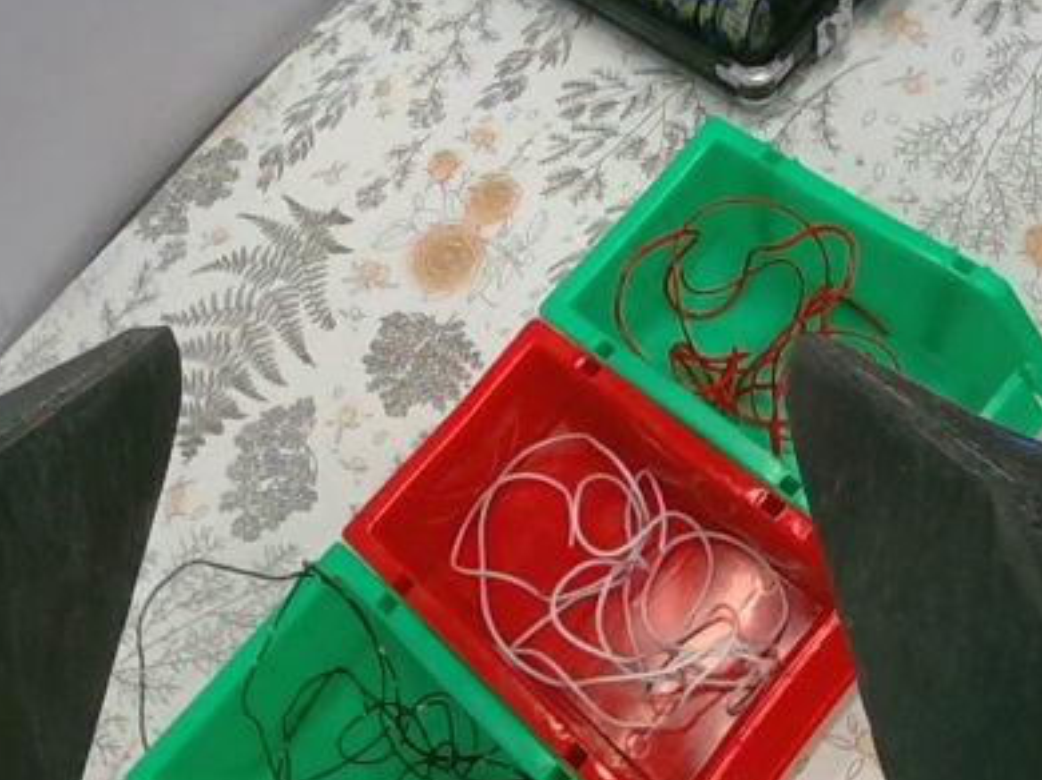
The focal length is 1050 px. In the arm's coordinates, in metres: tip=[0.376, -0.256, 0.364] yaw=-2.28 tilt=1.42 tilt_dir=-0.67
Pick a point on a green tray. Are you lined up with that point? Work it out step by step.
Green tray: pixel (960, 332)
Going straight down, the gripper lands at: (677, 683)
Error right in the picture ≈ 0.132 m
Error up in the picture ≈ 0.129 m
Picture right, in the arm's axes = (cos(yaw), sin(yaw)) = (cos(-2.28), sin(-2.28)) = (-0.651, -0.759)
Picture up, in the arm's axes = (-sin(yaw), cos(yaw)) = (0.759, -0.651)
Move = error right × picture right + error up × picture up = 0.132 × (-0.651, -0.759) + 0.129 × (0.759, -0.651) = (0.012, -0.184) m
Goal = tip + move = (0.376, -0.256) + (0.012, -0.184) = (0.388, -0.440) m
Length of the move = √(0.012² + (-0.184)²) = 0.184 m
Lined up (within 0.02 m)? 0.184 ≥ 0.02, so no
